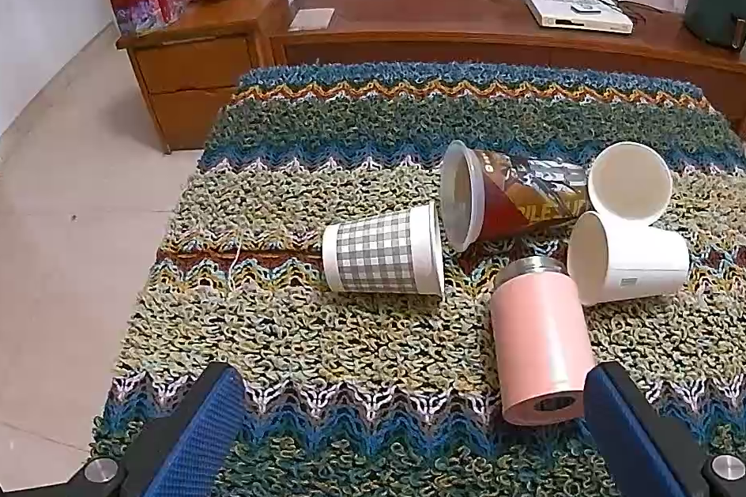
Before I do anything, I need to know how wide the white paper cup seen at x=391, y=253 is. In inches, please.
2.2
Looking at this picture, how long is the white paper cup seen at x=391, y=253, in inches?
3.5
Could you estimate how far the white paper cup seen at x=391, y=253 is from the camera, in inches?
13.5
